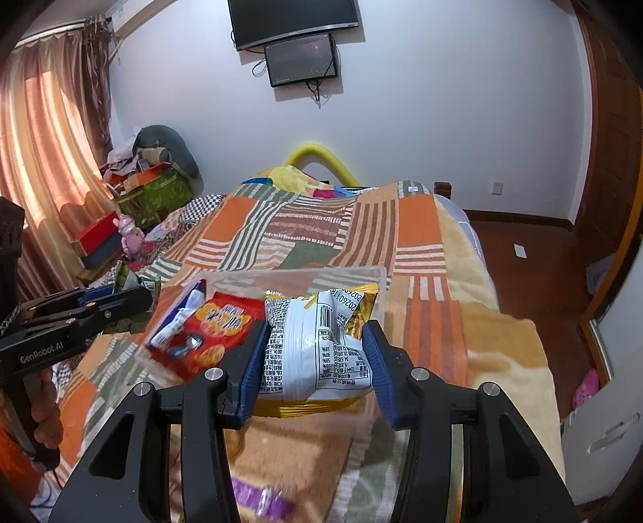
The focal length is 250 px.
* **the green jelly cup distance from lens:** Not visible
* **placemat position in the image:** Not found
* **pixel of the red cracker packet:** <217, 334>
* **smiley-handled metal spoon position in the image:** Not in frame
